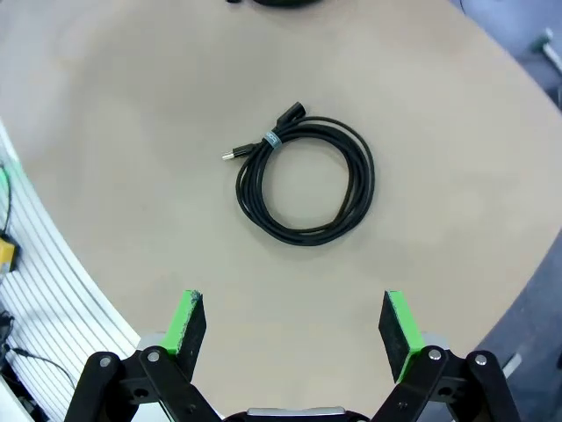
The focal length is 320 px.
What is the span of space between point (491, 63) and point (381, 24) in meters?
0.153

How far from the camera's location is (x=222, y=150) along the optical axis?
1.127ft

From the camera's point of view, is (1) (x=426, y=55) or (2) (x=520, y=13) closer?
(1) (x=426, y=55)

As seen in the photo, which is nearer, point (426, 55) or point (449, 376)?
point (449, 376)

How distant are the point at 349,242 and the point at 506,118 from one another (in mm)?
254

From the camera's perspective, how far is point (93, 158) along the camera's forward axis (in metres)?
0.363

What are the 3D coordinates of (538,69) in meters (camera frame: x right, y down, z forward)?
(1.324, -0.760, 1.120)

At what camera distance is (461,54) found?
0.317m

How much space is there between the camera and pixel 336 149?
0.330 meters

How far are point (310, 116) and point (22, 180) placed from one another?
0.659 metres

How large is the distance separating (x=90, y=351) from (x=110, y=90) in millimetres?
491

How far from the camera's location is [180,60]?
35.4 cm

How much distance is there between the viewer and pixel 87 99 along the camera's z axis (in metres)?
0.368

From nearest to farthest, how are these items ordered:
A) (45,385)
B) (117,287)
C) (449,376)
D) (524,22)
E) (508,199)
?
1. (449,376)
2. (508,199)
3. (117,287)
4. (45,385)
5. (524,22)

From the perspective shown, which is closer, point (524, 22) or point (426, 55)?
point (426, 55)

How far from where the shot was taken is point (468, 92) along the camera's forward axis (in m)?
0.315

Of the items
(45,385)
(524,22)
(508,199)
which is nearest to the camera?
(508,199)

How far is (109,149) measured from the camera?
360mm

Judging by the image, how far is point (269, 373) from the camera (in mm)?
332

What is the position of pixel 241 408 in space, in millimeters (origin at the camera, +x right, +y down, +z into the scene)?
(-49, 231, 335)

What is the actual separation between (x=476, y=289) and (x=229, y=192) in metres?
0.301

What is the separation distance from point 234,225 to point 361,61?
23.7cm

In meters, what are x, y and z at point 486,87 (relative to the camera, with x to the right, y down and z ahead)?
(0.251, -0.160, 0.313)
